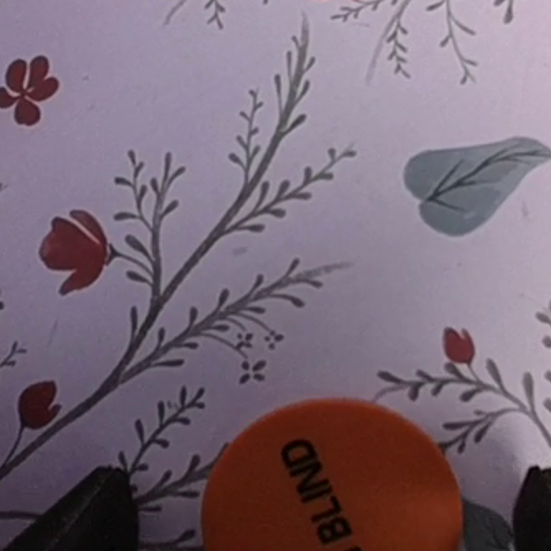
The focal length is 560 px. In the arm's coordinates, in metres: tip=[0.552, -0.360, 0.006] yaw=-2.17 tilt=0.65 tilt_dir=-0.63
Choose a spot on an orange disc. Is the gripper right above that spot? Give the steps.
Orange disc: pixel (331, 513)
Spot straight below the gripper: (326, 501)
Offset right in the picture ≈ 0.002 m
Offset up in the picture ≈ -0.002 m
Picture right, in the arm's axes = (cos(yaw), sin(yaw)) = (cos(-2.17), sin(-2.17)) = (-0.564, -0.826)
Picture up, in the arm's axes = (-sin(yaw), cos(yaw)) = (0.826, -0.564)
Move = offset right * picture right + offset up * picture up = 0.002 * (-0.564, -0.826) + (-0.002) * (0.826, -0.564) = (-0.003, -0.001) m
Goal = tip + move = (0.552, -0.360) + (-0.003, -0.001) = (0.549, -0.361) m
Length of the move = sqrt((-0.003)^2 + (-0.001)^2) = 0.003 m
Lined up (within 0.02 m)? 0.003 < 0.02, so yes
